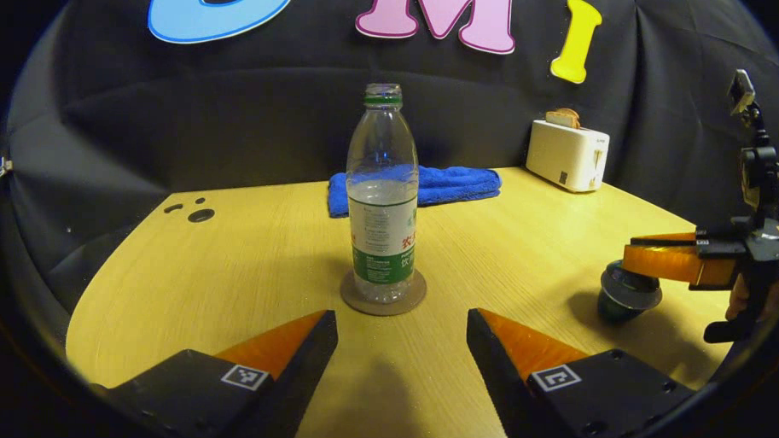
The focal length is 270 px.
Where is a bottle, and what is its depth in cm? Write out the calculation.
Location: (382, 157)
Edge pixels: (347, 193), (417, 193)
Size in pixels = 417 - 347 = 70 px
Actual size ≈ 5.5 cm
Depth = focal length * actual size / size in pixels = 270 * 5.5 / 70 = 21.2 cm
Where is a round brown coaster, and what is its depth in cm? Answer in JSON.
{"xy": [416, 292], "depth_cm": 26.2}
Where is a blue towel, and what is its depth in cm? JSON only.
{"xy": [447, 185], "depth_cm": 51.2}
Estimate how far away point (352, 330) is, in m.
0.217
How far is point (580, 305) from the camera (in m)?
0.225
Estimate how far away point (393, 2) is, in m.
0.392
